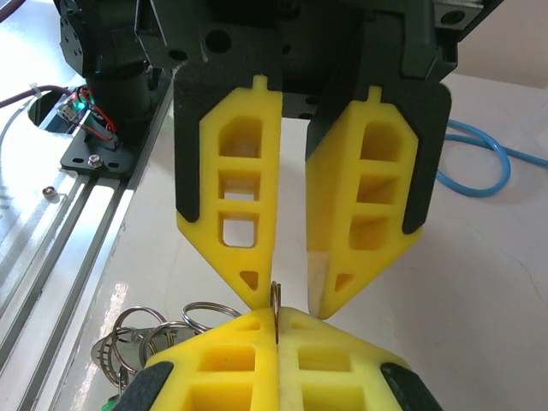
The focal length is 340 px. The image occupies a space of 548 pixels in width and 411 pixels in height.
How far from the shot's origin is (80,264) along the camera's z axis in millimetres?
281

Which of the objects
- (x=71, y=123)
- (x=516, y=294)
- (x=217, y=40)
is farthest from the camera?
(x=71, y=123)

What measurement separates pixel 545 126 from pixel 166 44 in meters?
0.660

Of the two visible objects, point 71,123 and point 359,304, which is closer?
point 359,304

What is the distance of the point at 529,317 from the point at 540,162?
260 millimetres

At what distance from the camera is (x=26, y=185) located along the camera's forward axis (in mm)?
320

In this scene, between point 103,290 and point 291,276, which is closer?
point 103,290

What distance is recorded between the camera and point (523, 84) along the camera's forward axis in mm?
674

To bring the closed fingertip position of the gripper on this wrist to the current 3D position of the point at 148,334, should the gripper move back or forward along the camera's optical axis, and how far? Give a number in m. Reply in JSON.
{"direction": "forward", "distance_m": 0.135}

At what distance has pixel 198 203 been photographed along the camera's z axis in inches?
3.33

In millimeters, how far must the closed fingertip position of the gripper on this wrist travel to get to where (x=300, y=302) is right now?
203

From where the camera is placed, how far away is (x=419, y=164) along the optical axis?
88 mm

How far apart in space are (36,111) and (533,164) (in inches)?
25.62

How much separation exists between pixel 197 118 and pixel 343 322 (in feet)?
0.814

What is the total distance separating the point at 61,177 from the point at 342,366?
0.351 metres

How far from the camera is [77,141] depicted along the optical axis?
356 mm

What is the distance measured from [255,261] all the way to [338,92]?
5.5cm

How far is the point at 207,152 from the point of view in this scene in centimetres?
8.3

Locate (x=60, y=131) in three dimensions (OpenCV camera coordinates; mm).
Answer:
(-237, -83, 372)

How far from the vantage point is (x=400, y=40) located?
82 mm

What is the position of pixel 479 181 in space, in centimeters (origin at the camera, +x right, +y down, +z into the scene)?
(26.4, -3.0, 42.6)

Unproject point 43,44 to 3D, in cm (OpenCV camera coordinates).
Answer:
(-32.4, -22.8, 47.1)

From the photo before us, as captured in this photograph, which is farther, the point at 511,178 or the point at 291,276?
the point at 511,178

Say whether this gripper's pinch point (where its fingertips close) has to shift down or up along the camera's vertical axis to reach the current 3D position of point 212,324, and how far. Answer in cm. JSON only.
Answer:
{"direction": "down", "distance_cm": 6.1}

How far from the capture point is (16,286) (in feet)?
0.855

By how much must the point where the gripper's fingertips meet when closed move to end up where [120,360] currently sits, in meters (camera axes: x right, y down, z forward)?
(-0.103, 0.070, 0.130)

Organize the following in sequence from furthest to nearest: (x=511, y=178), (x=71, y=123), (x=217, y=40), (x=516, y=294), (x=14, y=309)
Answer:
(x=511, y=178) > (x=71, y=123) > (x=516, y=294) > (x=14, y=309) > (x=217, y=40)
